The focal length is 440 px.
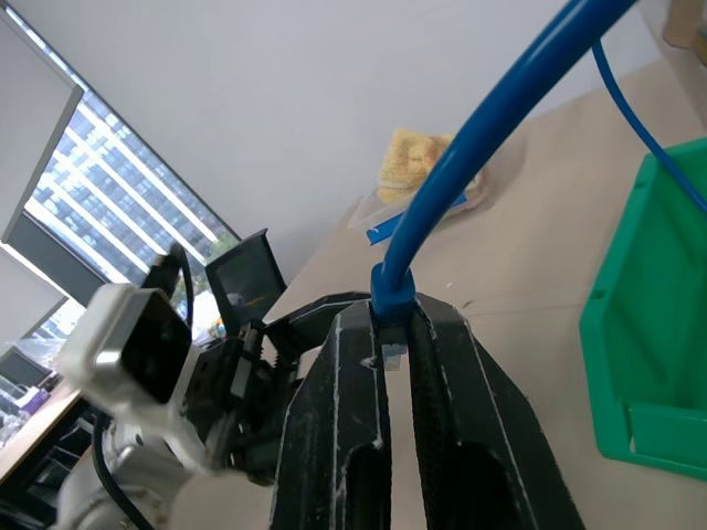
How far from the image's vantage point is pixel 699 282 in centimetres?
25.2

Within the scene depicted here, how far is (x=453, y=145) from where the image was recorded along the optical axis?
0.07 metres

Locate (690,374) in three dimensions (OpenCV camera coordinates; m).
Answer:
(0.181, 0.058, 0.227)

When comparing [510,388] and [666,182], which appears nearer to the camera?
[510,388]

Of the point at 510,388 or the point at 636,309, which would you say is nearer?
the point at 510,388

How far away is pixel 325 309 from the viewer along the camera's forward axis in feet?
0.72

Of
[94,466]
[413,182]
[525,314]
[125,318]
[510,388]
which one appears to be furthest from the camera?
[413,182]

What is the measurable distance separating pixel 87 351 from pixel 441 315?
146 mm

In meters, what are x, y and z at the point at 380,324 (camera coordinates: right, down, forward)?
(0.007, 0.012, 0.089)

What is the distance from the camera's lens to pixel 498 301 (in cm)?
37.0

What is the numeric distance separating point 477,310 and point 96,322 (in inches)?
11.71

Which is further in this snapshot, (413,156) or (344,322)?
(413,156)

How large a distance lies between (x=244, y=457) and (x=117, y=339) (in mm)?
75

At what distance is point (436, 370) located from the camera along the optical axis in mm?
69

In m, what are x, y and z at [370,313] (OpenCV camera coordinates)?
(0.005, 0.010, 0.086)

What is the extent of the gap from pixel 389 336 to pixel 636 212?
0.21 m

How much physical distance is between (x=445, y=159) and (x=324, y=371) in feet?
0.13

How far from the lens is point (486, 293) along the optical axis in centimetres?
38.9

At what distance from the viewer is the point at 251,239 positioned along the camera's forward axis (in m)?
1.01

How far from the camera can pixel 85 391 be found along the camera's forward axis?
171 millimetres

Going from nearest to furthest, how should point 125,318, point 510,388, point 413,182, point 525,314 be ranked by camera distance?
point 510,388 → point 125,318 → point 525,314 → point 413,182

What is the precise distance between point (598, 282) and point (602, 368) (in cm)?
4.2

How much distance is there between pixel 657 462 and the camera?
19.8cm
